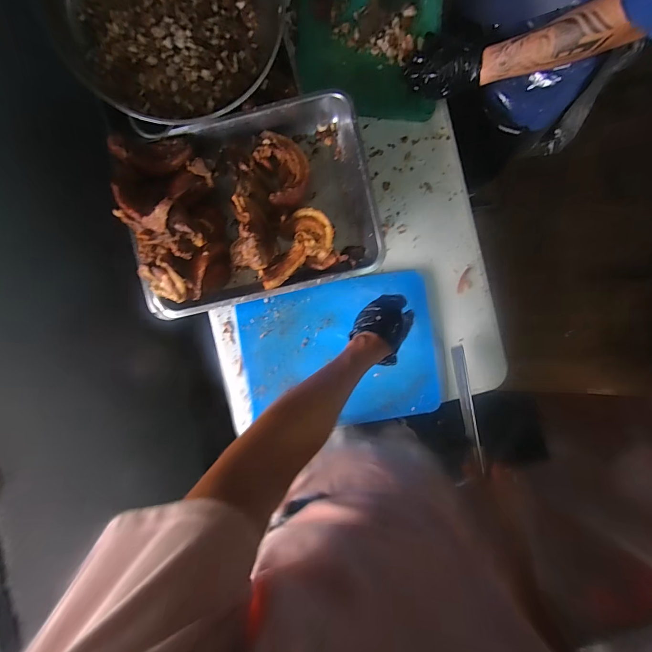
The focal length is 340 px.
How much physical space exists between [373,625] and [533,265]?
1.477m

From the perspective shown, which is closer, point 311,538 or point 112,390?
point 311,538

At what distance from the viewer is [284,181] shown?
0.624 metres

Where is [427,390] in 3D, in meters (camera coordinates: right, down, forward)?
(0.214, 0.137, 0.728)

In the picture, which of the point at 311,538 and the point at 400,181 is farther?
the point at 400,181

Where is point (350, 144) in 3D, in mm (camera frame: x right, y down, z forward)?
(50, -367, 696)

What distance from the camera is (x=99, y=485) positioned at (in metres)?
0.776

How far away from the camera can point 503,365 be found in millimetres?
752

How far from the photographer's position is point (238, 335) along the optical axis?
64.8cm

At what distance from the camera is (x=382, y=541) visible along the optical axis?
1.095 feet

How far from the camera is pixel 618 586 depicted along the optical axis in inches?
49.79

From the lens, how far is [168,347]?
924 millimetres

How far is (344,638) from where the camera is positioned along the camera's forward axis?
8.45 inches

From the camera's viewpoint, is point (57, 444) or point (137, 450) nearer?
point (57, 444)

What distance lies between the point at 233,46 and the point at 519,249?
114.9cm

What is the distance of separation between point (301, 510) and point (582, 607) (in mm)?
1620

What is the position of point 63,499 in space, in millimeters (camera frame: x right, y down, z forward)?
(-539, 356, 706)

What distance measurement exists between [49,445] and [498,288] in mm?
1519

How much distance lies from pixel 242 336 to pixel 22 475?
47.9cm

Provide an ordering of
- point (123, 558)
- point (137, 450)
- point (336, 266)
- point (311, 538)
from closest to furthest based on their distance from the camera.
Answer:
point (123, 558), point (311, 538), point (336, 266), point (137, 450)

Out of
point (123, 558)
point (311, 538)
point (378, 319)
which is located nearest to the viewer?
point (123, 558)

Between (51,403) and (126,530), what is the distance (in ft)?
1.849

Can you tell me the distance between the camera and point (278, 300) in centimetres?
63.9
